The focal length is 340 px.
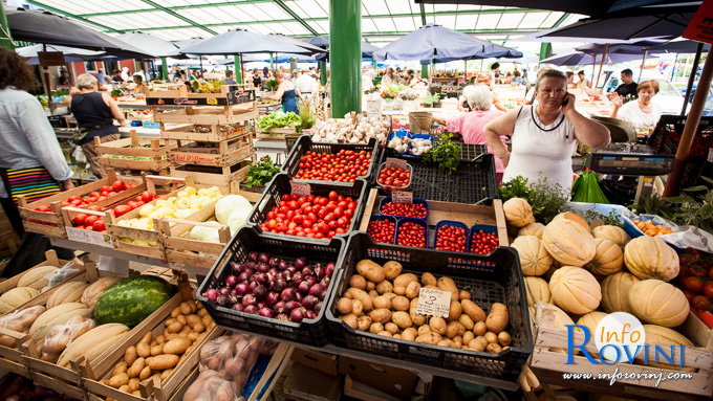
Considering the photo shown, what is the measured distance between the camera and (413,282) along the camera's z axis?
1.83 m

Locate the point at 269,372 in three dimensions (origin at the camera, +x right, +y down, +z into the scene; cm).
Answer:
(-54, 108, 211)

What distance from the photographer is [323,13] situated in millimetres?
16656

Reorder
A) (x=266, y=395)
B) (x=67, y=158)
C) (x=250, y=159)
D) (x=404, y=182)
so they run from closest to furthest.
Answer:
1. (x=266, y=395)
2. (x=404, y=182)
3. (x=250, y=159)
4. (x=67, y=158)

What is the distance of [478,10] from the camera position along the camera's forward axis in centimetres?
1466

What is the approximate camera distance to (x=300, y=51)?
8688mm

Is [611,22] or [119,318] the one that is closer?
[119,318]

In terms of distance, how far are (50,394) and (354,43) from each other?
4602mm

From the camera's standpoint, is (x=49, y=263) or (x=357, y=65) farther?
(x=357, y=65)

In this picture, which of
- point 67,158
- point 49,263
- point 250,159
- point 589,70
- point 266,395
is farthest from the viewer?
point 589,70

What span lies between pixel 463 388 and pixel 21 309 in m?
3.33

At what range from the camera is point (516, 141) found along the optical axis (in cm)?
307

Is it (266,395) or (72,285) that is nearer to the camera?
(266,395)

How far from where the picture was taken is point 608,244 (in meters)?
1.79

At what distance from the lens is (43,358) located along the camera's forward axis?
2.26 metres

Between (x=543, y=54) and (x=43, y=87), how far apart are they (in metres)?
22.8

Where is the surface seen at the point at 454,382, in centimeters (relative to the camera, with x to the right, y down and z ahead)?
(64, 120, 221)

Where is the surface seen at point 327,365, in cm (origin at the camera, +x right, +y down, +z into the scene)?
(-20, 117, 238)

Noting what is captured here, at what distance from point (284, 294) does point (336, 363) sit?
864 millimetres

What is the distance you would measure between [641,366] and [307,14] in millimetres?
18694

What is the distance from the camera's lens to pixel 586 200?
3.06 meters

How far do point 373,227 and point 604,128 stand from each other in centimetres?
199

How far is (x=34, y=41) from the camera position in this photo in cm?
470
